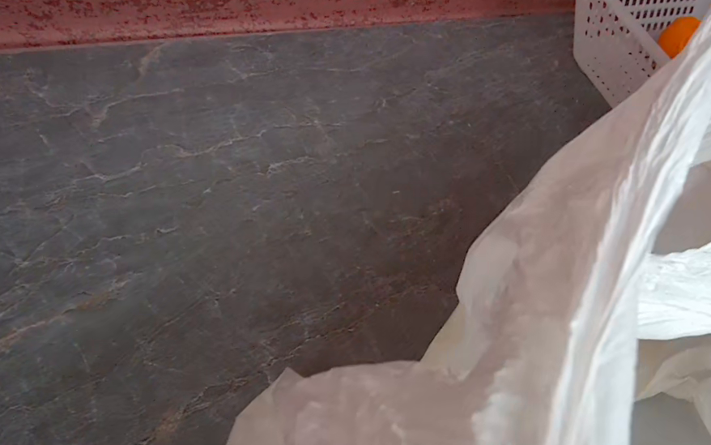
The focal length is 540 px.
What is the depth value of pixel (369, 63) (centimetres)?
57.8 cm
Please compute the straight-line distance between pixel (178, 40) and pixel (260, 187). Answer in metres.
0.185 m
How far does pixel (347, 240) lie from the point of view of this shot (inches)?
17.3 in
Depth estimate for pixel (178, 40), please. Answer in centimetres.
57.7 cm
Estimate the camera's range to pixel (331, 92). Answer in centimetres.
54.7 cm
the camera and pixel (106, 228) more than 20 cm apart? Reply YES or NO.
YES
